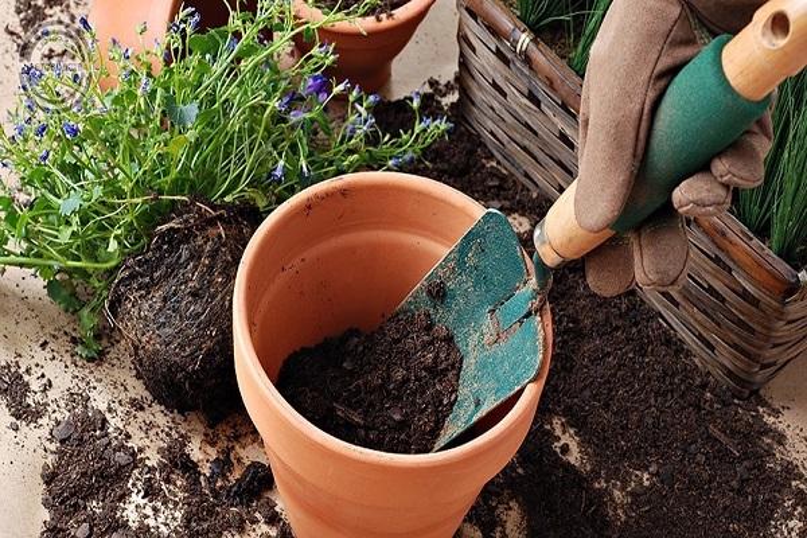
The terracotta pot rim near (308, 425) has a depth from the camera of 74 cm.
In this image, the depth of the garden trowel near (484, 318) is roughly 82 cm.
From the viewpoint of this photo, the surface at (650, 350) is 94 cm away.
Of the surface at (234, 441) and the surface at (297, 440), the one nearer the lens is the surface at (297, 440).
Straight-line distance, the terracotta pot rim near (308, 425) to the surface at (234, 441): 18 cm.
The garden trowel near (484, 318) and the surface at (650, 350) sit about 16 cm from each other.
Looking through the camera, the surface at (474, 338) is about 82 cm away.
